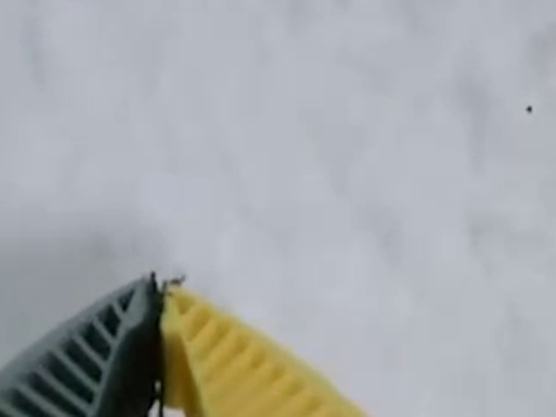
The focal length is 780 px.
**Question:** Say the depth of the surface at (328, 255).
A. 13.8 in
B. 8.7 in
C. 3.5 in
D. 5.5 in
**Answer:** D

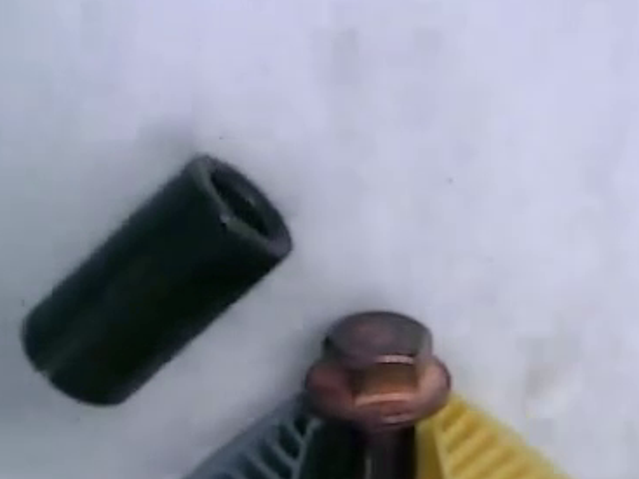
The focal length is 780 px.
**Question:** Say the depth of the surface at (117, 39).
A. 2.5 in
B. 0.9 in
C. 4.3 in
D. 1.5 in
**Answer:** C

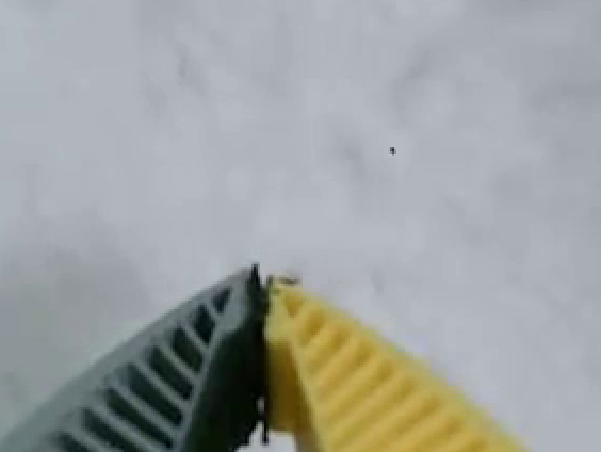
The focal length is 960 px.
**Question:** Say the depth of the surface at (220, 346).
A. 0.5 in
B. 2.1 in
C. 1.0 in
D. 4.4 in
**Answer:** D

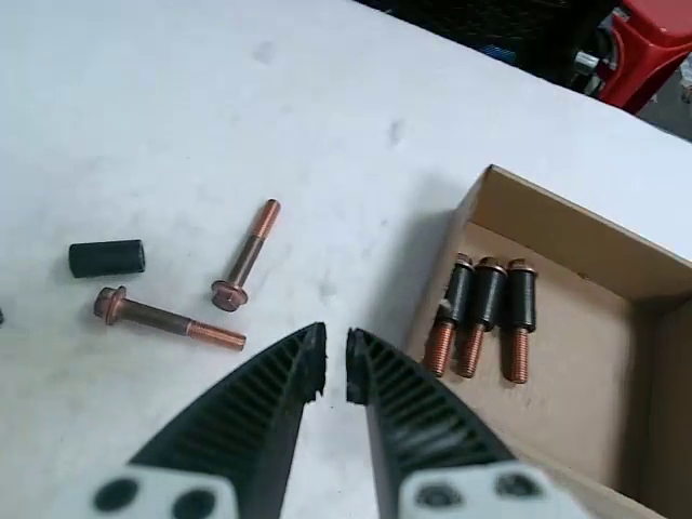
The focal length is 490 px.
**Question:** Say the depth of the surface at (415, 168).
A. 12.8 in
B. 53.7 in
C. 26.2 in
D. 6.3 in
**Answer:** A

